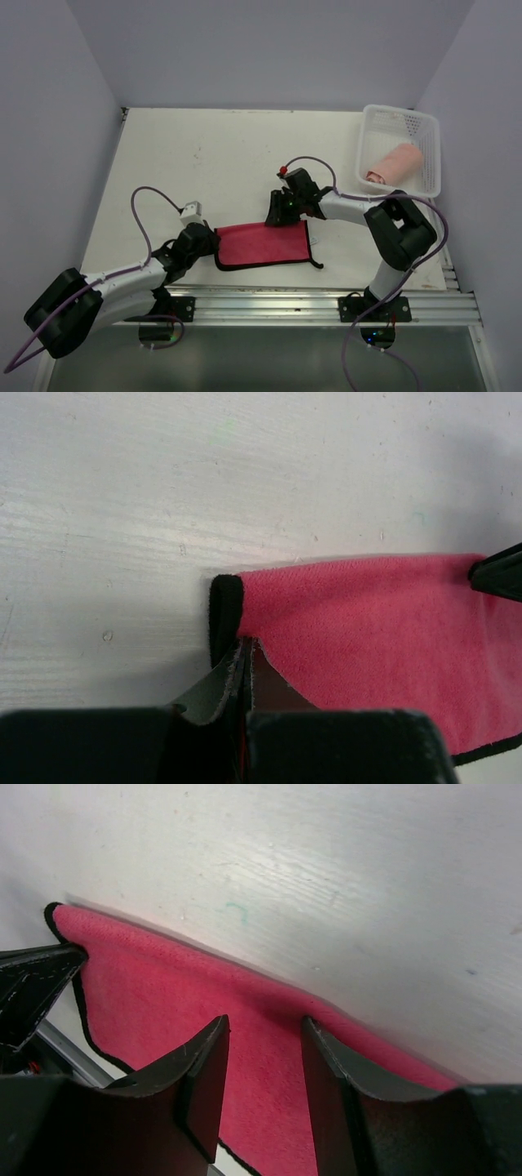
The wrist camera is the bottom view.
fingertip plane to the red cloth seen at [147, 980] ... 0.05 metres
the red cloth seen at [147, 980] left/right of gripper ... Left
